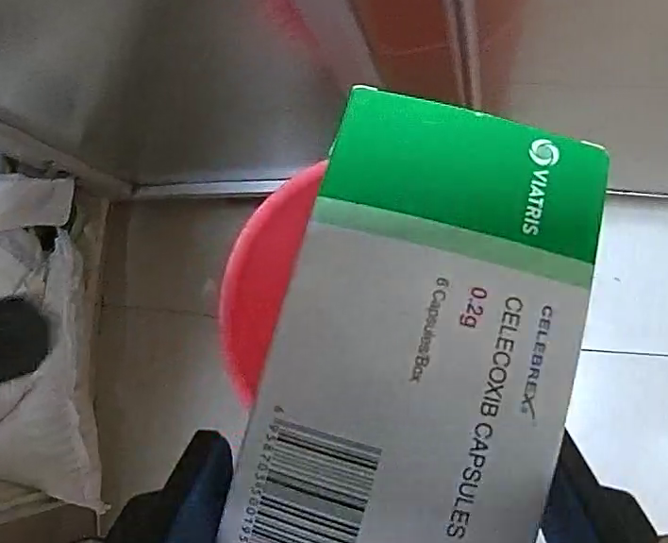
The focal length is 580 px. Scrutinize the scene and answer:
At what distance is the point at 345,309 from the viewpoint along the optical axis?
0.098 metres

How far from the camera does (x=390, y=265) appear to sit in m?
0.099

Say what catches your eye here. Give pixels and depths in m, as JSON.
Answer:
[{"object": "capsule box", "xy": [425, 401], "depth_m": 0.093}]

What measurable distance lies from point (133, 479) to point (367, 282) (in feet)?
2.038

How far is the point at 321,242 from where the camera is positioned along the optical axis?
102mm

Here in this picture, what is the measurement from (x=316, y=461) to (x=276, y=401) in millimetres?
12

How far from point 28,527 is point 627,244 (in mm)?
666

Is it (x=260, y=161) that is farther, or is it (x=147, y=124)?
(x=260, y=161)

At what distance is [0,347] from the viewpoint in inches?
4.11

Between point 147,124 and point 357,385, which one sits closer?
point 357,385

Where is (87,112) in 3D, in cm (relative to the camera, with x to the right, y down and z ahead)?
(-19.4, -12.4, 41.0)

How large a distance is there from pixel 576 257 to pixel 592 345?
18.85 inches

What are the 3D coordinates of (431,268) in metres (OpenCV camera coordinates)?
(0.017, -0.001, 0.098)

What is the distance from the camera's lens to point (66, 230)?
570mm

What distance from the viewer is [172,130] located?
445 mm

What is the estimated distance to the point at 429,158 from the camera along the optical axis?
10.3 centimetres

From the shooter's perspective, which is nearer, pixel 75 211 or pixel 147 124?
pixel 147 124

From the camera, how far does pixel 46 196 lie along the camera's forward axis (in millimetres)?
518
